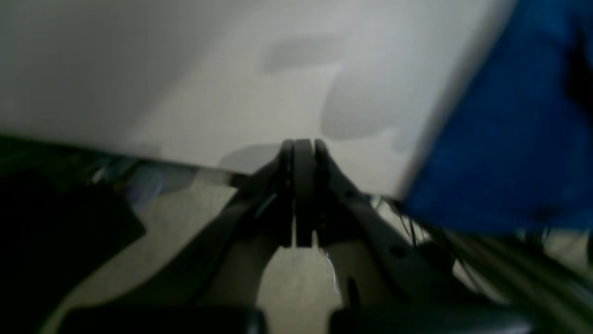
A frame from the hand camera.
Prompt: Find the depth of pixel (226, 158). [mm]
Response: 137 mm

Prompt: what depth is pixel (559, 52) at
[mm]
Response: 143 mm

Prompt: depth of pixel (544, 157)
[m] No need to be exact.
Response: 0.16 m

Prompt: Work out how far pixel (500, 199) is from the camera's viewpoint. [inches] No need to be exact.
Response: 7 in

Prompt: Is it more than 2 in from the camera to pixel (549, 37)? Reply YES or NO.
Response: YES

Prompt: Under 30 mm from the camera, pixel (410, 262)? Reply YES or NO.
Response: NO

